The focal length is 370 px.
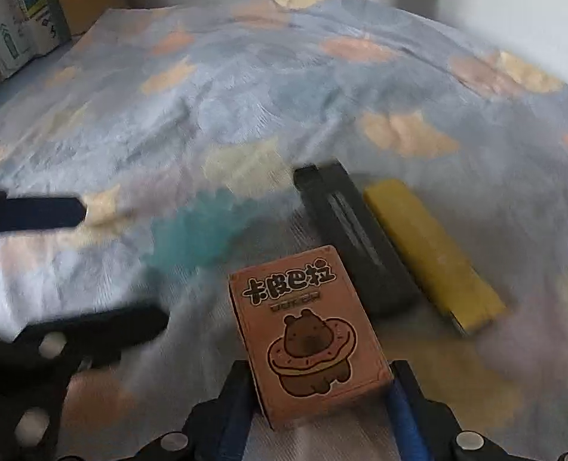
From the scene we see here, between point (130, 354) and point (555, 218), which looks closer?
point (130, 354)

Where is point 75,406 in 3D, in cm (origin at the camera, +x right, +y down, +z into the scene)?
(-8.4, 6.5, 11.6)

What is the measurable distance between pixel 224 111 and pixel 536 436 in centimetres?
22.5

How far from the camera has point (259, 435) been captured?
107 mm

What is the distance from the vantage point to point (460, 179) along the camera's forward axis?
171 mm

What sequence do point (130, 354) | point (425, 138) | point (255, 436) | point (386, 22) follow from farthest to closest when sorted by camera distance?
point (386, 22) > point (425, 138) > point (130, 354) > point (255, 436)

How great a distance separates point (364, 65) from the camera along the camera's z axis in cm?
22.3

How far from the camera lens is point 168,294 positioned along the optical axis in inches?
5.67

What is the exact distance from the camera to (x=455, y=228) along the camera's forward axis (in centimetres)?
15.1

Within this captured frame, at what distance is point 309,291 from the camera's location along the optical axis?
0.12 m

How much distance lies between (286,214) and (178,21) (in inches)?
11.06

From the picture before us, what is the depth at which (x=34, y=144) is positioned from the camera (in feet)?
0.80

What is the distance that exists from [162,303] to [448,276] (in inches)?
4.40

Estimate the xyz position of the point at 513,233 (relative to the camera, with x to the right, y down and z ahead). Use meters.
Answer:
(0.105, -0.001, 0.146)

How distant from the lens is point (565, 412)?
3.65 inches

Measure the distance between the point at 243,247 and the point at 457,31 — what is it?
0.23 m

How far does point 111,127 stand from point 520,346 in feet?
0.88

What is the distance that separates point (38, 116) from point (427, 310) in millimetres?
348

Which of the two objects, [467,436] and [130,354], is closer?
[467,436]

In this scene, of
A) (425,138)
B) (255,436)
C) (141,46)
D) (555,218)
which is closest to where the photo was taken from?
(255,436)

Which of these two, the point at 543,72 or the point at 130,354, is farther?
the point at 543,72

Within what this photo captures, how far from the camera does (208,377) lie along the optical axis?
121 mm

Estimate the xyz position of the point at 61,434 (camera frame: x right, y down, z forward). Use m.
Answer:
(-0.090, 0.075, 0.108)
